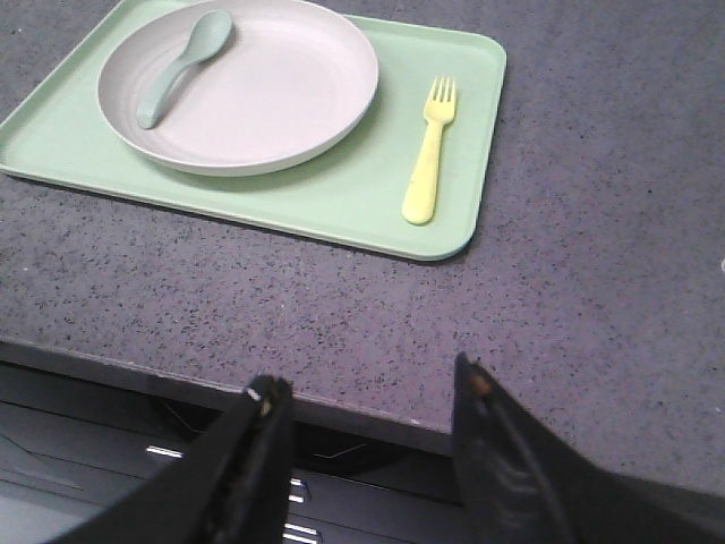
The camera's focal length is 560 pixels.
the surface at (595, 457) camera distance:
30.3cm.
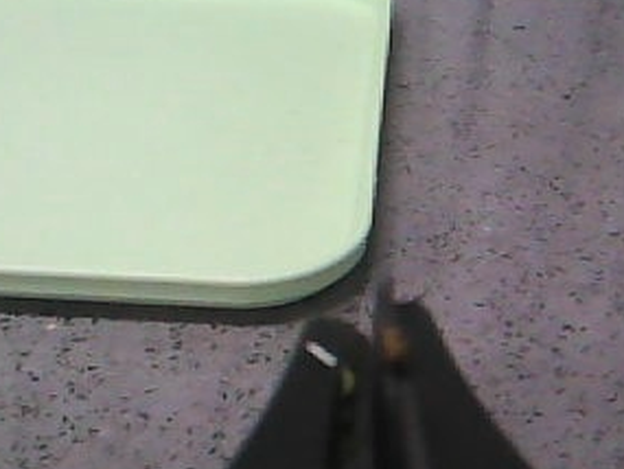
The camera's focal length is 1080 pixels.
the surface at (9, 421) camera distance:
25.3cm.
